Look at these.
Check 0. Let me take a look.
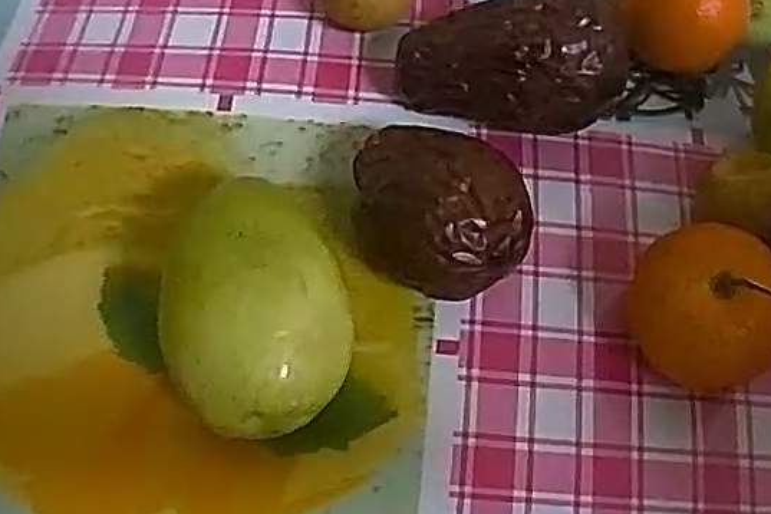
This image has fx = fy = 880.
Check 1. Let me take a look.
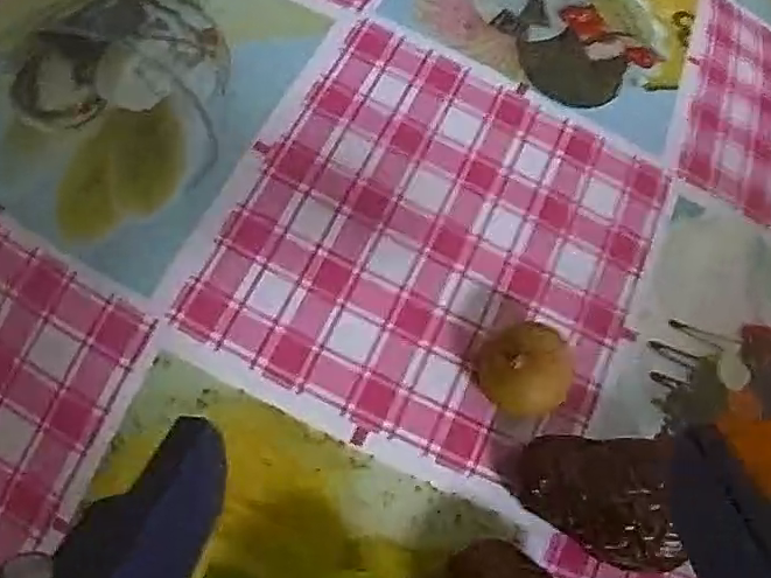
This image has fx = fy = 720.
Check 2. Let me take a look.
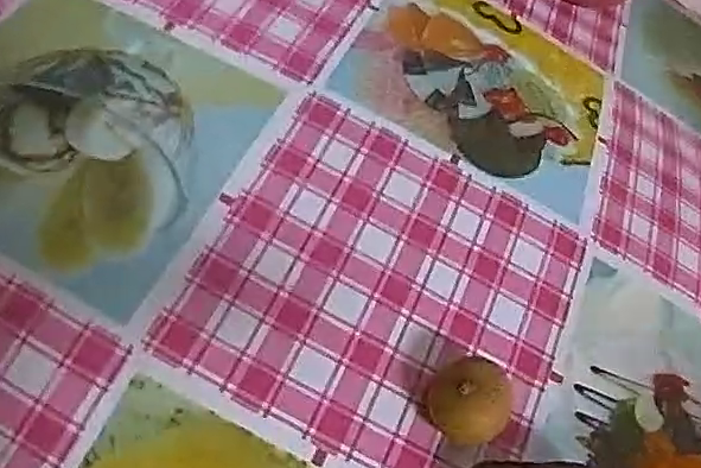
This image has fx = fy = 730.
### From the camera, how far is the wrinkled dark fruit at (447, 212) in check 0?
17.3 cm

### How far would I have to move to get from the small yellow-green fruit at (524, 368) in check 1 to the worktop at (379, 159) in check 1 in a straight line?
8.0 cm

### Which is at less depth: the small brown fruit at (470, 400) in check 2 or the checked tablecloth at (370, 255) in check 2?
The small brown fruit

